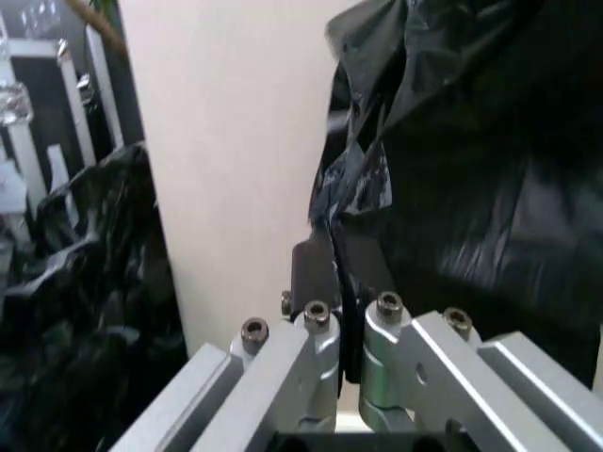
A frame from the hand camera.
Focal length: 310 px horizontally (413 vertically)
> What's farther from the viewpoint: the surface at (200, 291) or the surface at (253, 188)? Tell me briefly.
It would be the surface at (200, 291).
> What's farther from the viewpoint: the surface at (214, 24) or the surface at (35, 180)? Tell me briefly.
It would be the surface at (35, 180).
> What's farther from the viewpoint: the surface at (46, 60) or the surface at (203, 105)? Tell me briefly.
It would be the surface at (46, 60).
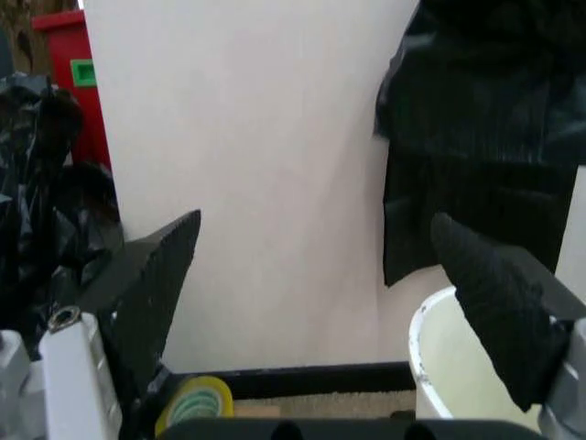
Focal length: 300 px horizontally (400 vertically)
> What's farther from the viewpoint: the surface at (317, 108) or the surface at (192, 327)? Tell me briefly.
It would be the surface at (192, 327).
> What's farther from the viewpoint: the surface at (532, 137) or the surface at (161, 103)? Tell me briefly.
It would be the surface at (161, 103).
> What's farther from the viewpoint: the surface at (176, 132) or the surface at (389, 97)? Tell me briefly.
It would be the surface at (176, 132).
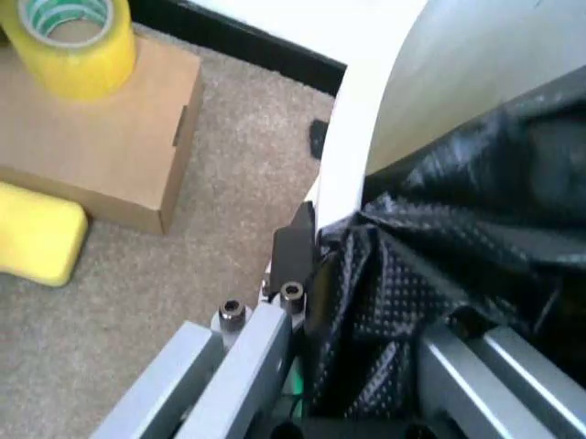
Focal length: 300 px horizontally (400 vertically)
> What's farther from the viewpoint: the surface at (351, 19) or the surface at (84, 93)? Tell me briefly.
It would be the surface at (351, 19).
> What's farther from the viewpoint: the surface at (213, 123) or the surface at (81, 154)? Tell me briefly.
It would be the surface at (213, 123).
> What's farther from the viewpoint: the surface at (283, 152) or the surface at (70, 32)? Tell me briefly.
It would be the surface at (283, 152).
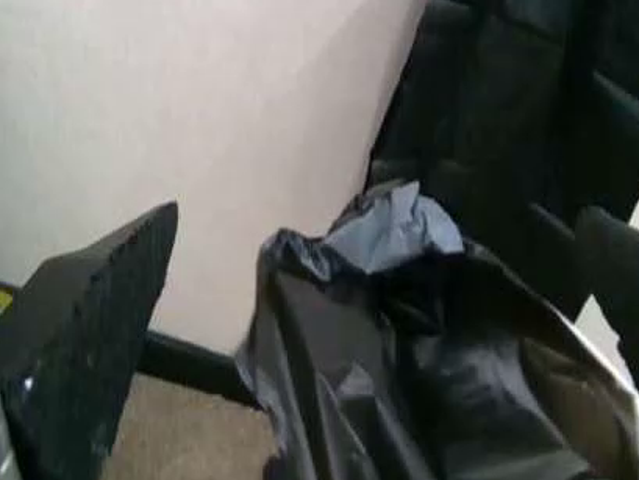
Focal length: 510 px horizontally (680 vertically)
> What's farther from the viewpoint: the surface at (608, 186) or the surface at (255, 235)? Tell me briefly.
It would be the surface at (255, 235).
